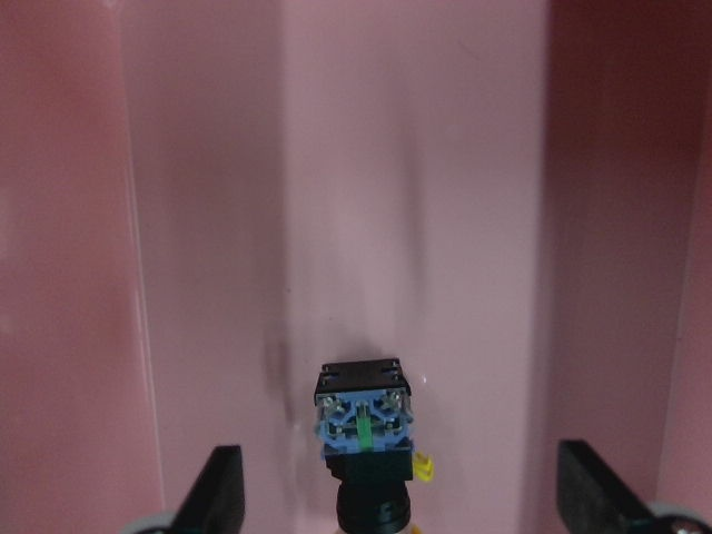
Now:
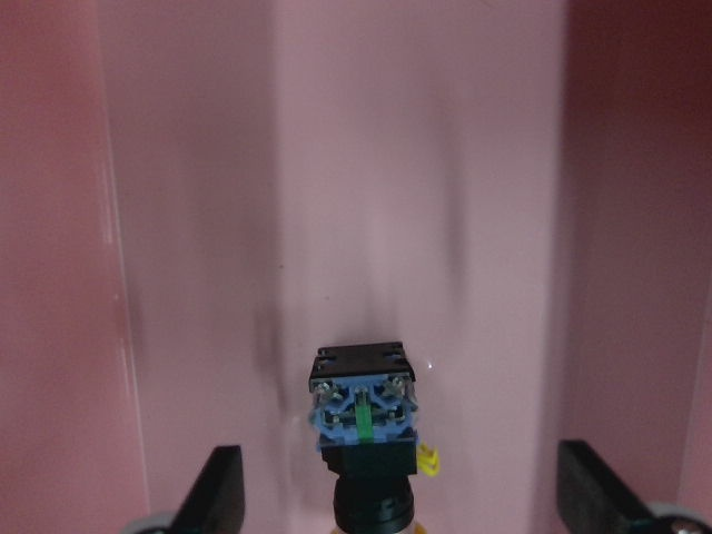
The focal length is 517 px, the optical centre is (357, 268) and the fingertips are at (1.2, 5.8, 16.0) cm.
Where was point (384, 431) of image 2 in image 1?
[383, 440]
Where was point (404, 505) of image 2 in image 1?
[401, 508]
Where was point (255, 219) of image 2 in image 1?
[265, 249]
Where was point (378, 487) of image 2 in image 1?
[377, 492]
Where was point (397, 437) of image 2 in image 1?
[395, 446]
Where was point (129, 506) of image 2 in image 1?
[147, 509]
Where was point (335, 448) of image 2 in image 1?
[338, 457]
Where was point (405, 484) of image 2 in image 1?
[402, 489]
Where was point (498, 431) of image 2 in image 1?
[487, 440]
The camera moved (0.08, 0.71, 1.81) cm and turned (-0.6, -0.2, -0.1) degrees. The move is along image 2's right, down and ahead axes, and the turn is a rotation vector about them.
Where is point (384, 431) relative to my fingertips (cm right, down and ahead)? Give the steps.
Match in image 1: (383, 440)
Lens distortion: small
With the camera's turn undone = (383, 440) rotated by (0.6, 0.2, 0.1) degrees = (384, 434)
Disparity in y = 434 − 431 = 3 px, too small to triangulate
Depth ≈ 16.8 cm
Right of the camera = (x − centre x) × depth / focal length = (384 − 357) × 16.8 / 517 = 0.9 cm
Down from the camera = (y − centre y) × depth / focal length = (431 − 268) × 16.8 / 517 = 5.3 cm
From the fingertips = (right, down, depth) − fingertips = (0.9, 5.3, 16.8) − (1.2, 5.8, 16.0) = (-0.3, -0.5, 0.8) cm
Is that point where the fingertips would close? maybe
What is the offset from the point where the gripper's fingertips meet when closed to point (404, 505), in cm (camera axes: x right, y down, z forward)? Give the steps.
Match in image 1: (401, 508)
Lens distortion: small
With the camera's turn undone = (401, 508) rotated by (0.6, 0.2, 0.1) degrees = (402, 502)
Disparity in y = 502 − 505 = -3 px, too small to triangulate
Depth ≈ 17.7 cm
Right of the camera = (x − centre x) × depth / focal length = (404 − 357) × 17.7 / 517 = 1.6 cm
Down from the camera = (y − centre y) × depth / focal length = (505 − 268) × 17.7 / 517 = 8.1 cm
From the fingertips = (right, down, depth) − fingertips = (1.6, 8.1, 17.7) − (1.2, 5.8, 16.0) = (0.4, 2.3, 1.7) cm
Is that point where the fingertips would close? no
